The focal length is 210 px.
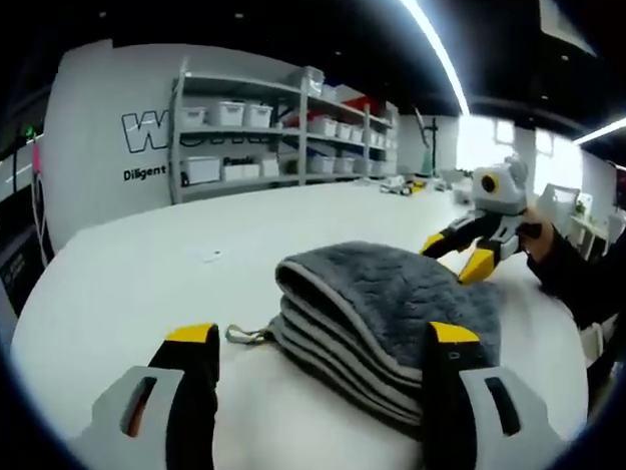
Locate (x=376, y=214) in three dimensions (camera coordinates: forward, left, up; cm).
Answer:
(64.1, -19.6, 6.2)

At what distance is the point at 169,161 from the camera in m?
1.96

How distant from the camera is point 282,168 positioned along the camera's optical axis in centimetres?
311.1

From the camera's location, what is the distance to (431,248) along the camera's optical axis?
260 millimetres

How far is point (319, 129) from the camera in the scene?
112.74 inches

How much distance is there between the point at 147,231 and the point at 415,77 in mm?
5320

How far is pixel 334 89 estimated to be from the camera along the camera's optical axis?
269.9 centimetres

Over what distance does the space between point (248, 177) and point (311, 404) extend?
2.58m

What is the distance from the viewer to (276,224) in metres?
0.53

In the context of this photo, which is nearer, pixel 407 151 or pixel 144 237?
pixel 144 237

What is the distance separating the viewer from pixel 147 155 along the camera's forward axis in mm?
1742

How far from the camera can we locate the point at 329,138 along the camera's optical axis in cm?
288.8

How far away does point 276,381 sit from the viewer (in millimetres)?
138

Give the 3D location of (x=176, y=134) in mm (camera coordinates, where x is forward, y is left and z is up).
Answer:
(1494, 1255, 910)

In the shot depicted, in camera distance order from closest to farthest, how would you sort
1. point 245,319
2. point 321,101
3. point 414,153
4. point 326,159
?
point 245,319
point 321,101
point 326,159
point 414,153

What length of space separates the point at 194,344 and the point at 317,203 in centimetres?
71.4

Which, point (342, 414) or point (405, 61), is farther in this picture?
point (405, 61)

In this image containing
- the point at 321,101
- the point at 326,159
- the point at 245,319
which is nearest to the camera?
the point at 245,319

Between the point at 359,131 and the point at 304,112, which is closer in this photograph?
the point at 304,112

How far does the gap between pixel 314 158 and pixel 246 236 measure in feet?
10.19

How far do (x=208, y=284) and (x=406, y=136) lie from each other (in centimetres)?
637.4

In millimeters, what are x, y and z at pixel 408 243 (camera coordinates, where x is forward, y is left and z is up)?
(424, -204, -17)

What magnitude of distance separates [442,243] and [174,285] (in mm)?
381
